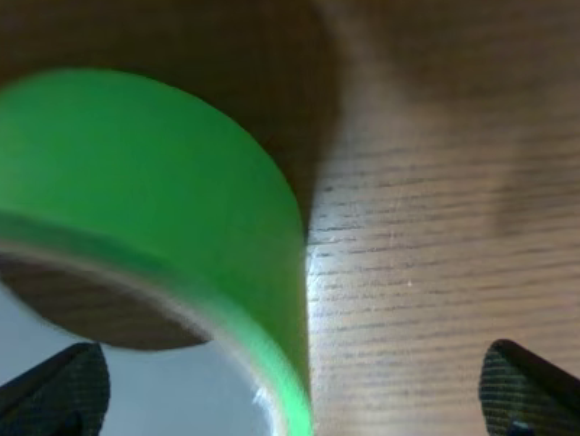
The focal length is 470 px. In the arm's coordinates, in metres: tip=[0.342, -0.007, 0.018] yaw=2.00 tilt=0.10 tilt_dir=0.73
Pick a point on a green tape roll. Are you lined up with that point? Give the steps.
Green tape roll: at (91, 171)
Spot straight below the gripper: (291, 377)
Error right in the image ≈ -0.026 m
Error up in the image ≈ 0.051 m
Image right, in the arm's axes = (cos(yaw), sin(yaw)) = (cos(2.00), sin(2.00)) = (-0.416, 0.909)
Image up, in the arm's axes = (-sin(yaw), cos(yaw)) = (-0.909, -0.416)
Move = error right × image right + error up × image up = -0.026 × (-0.416, 0.909) + 0.051 × (-0.909, -0.416) = (-0.036, -0.045) m
Target = tip + move = (0.342, -0.007) + (-0.036, -0.045) = (0.306, -0.052) m
Distance to move = √((-0.036)² + (-0.045)²) = 0.058 m
Lined up (within 0.02 m)? 0.058 ≥ 0.02, so no
